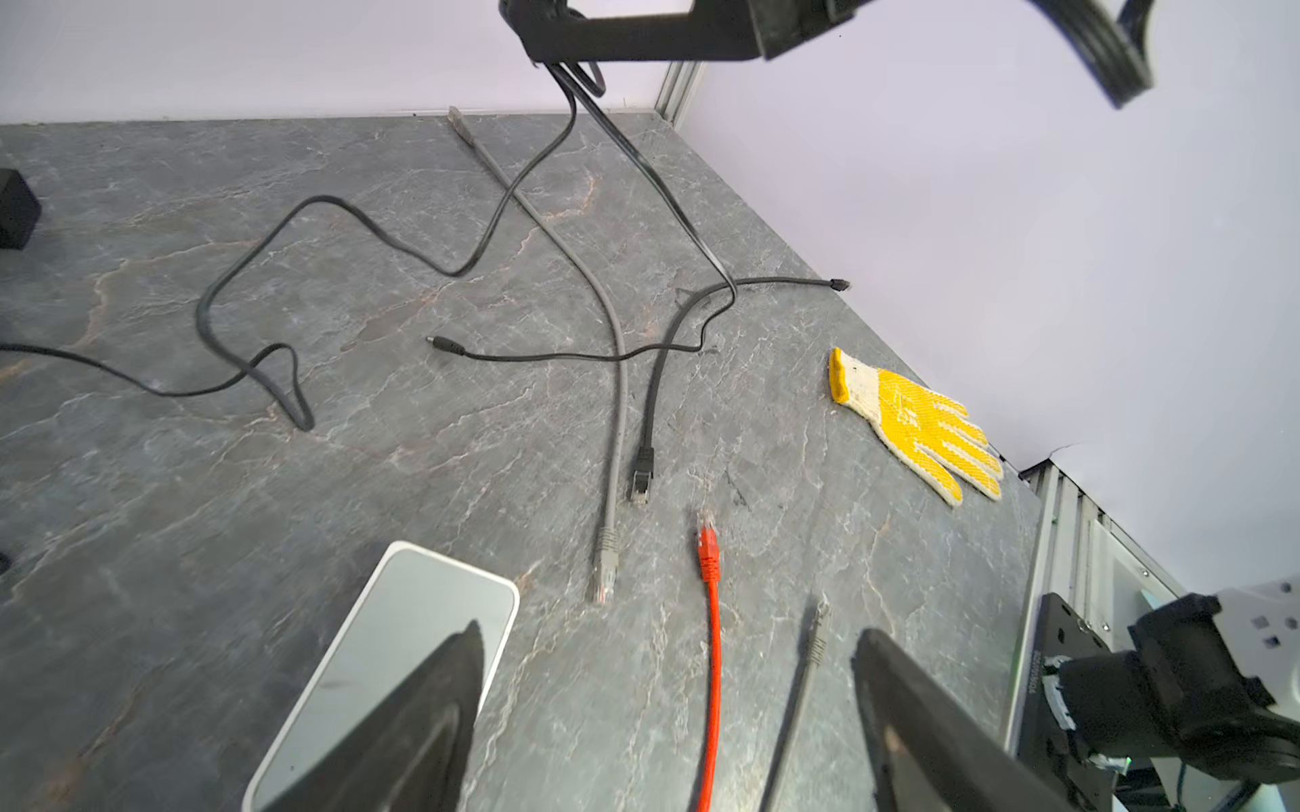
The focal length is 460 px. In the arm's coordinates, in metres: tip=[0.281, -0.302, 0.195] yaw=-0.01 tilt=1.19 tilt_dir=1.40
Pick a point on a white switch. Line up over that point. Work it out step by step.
White switch: at (409, 626)
Where the gripper would land: (514, 749)
Gap right in the picture ≈ -0.059 m
Gap up in the picture ≈ 0.040 m
Picture right, in the arm's axes = (cos(yaw), sin(yaw)) = (cos(-0.01), sin(-0.01)) = (1.000, -0.010)
Picture up, in the arm's axes = (-sin(yaw), cos(yaw)) = (0.010, 1.000)
Move = gap right · picture right + gap up · picture up = -0.059 · (1.000, -0.010) + 0.040 · (0.010, 1.000) = (-0.059, 0.041) m
New position = tip + move = (0.281, -0.302) + (-0.059, 0.041) = (0.222, -0.261) m
Length of the move = √((-0.059)² + 0.041²) = 0.072 m
Lined up before moving (within 0.02 m)? 0.072 ≥ 0.02, so no
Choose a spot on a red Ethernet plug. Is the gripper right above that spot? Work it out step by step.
Red Ethernet plug: at (708, 552)
Where the gripper would land: (514, 749)
Gap right in the picture ≈ 0.104 m
Gap up in the picture ≈ 0.101 m
Picture right, in the arm's axes = (cos(yaw), sin(yaw)) = (cos(-0.01), sin(-0.01)) = (1.000, -0.010)
Picture up, in the arm's axes = (-sin(yaw), cos(yaw)) = (0.010, 1.000)
Move = gap right · picture right + gap up · picture up = 0.104 · (1.000, -0.010) + 0.101 · (0.010, 1.000) = (0.105, 0.100) m
New position = tip + move = (0.281, -0.302) + (0.105, 0.100) = (0.386, -0.202) m
Length of the move = √(0.105² + 0.100²) = 0.145 m
Lined up (within 0.02 m)? 0.145 ≥ 0.02, so no
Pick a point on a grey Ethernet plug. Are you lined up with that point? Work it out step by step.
Grey Ethernet plug: at (603, 562)
Where the gripper would land: (514, 749)
Gap right in the picture ≈ 0.034 m
Gap up in the picture ≈ 0.085 m
Picture right, in the arm's axes = (cos(yaw), sin(yaw)) = (cos(-0.01), sin(-0.01)) = (1.000, -0.010)
Picture up, in the arm's axes = (-sin(yaw), cos(yaw)) = (0.010, 1.000)
Move = gap right · picture right + gap up · picture up = 0.034 · (1.000, -0.010) + 0.085 · (0.010, 1.000) = (0.035, 0.085) m
New position = tip + move = (0.281, -0.302) + (0.035, 0.085) = (0.316, -0.217) m
Length of the move = √(0.035² + 0.085²) = 0.092 m
Lined up (within 0.02 m)? 0.092 ≥ 0.02, so no
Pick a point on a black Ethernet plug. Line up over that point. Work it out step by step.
Black Ethernet plug: at (642, 478)
Where the gripper would land: (514, 749)
Gap right in the picture ≈ 0.058 m
Gap up in the picture ≈ 0.145 m
Picture right, in the arm's axes = (cos(yaw), sin(yaw)) = (cos(-0.01), sin(-0.01)) = (1.000, -0.010)
Picture up, in the arm's axes = (-sin(yaw), cos(yaw)) = (0.010, 1.000)
Move = gap right · picture right + gap up · picture up = 0.058 · (1.000, -0.010) + 0.145 · (0.010, 1.000) = (0.059, 0.144) m
New position = tip + move = (0.281, -0.302) + (0.059, 0.144) = (0.340, -0.158) m
Length of the move = √(0.059² + 0.144²) = 0.156 m
Lined up before moving (within 0.02 m)? 0.156 ≥ 0.02, so no
